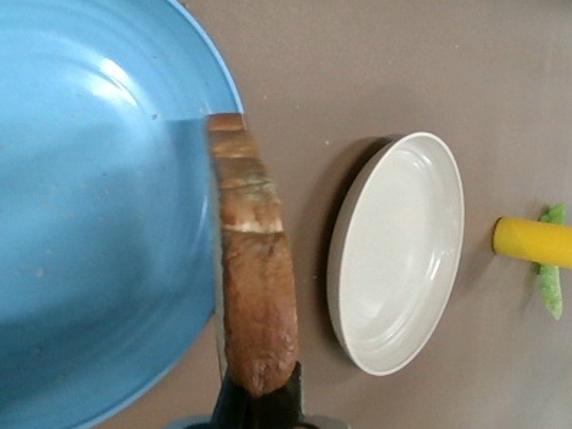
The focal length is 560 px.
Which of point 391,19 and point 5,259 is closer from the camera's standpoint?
point 5,259

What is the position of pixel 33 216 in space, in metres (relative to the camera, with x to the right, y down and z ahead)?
(-0.107, 0.001, 0.238)

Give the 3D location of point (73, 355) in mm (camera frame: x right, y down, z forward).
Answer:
(-97, 64, 259)

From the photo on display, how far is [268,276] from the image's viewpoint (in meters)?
0.135

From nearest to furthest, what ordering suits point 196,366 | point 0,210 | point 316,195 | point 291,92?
1. point 0,210
2. point 196,366
3. point 291,92
4. point 316,195

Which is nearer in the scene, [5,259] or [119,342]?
[5,259]

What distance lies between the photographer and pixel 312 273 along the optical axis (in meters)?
0.411

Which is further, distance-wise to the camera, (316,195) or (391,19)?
(391,19)

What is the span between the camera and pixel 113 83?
253mm

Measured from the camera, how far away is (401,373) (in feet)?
1.823

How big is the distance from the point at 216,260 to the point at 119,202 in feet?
0.409

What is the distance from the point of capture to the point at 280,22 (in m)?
0.342

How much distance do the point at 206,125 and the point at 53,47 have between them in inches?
3.50

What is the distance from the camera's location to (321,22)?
372mm

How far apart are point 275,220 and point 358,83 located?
0.976ft

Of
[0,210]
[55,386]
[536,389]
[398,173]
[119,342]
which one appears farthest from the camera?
[536,389]

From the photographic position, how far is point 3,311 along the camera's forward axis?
0.233m

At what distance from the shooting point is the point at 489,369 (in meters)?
0.768

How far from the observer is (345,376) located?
472 mm

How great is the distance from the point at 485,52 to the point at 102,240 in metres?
0.491

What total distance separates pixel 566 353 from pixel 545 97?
62.7cm

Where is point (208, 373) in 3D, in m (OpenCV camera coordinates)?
(-0.047, 0.097, 0.344)

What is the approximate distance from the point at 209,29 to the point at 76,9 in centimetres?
8.7
